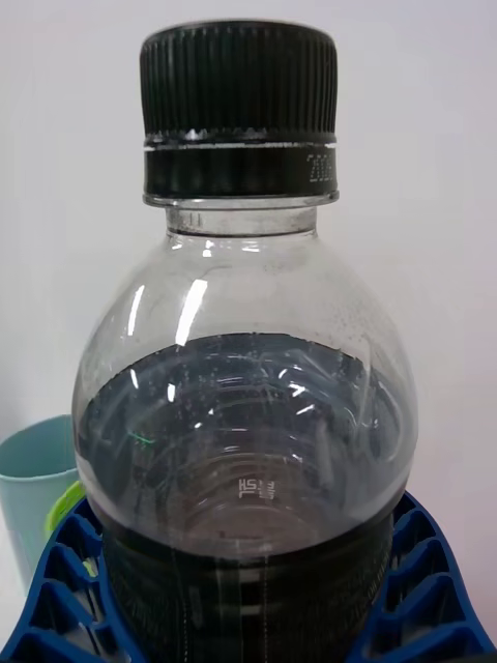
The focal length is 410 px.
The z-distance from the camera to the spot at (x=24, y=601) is 530 millimeters.
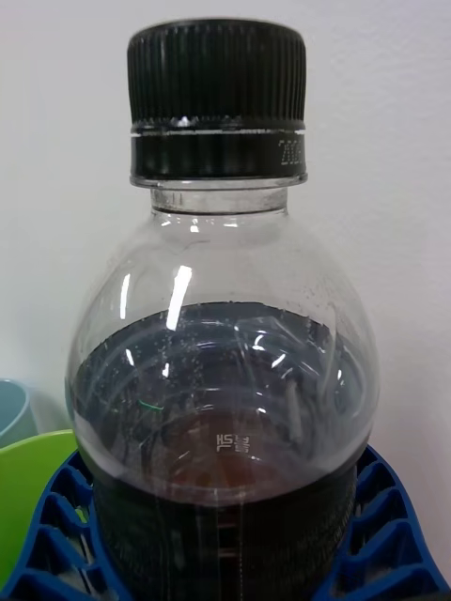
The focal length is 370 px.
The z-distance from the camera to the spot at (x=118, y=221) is 278 millimeters.
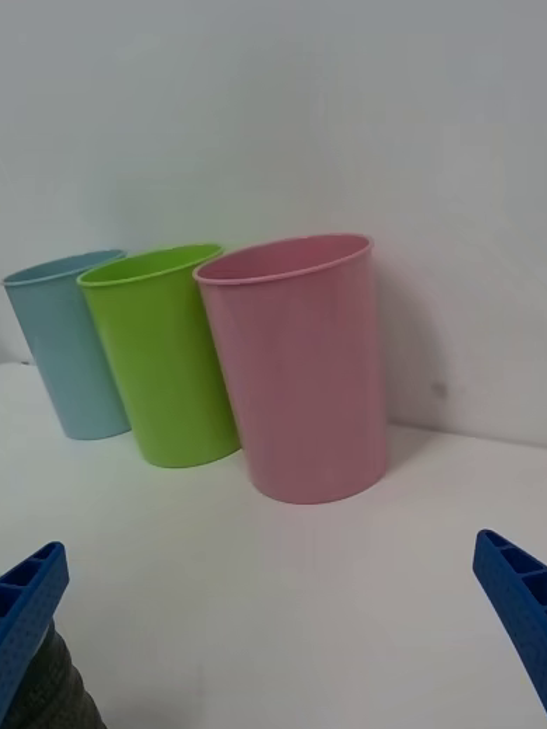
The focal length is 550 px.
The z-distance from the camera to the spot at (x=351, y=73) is 513 millimeters.
